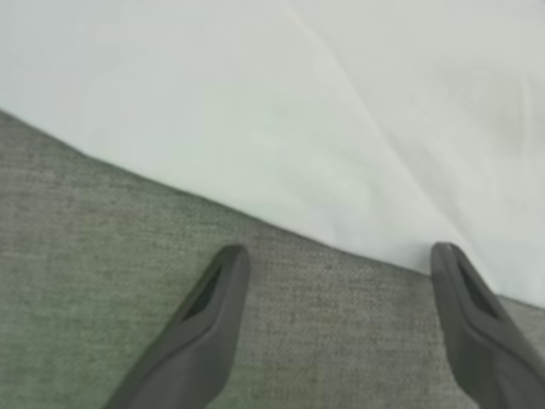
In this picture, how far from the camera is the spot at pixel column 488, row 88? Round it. roughly 4in
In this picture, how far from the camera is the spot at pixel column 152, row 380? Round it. roughly 3in
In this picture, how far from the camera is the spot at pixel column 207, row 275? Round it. roughly 4in
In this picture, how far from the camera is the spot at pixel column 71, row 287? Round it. roughly 4in
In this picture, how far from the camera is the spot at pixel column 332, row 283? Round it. roughly 4in
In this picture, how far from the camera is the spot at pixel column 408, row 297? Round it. roughly 4in
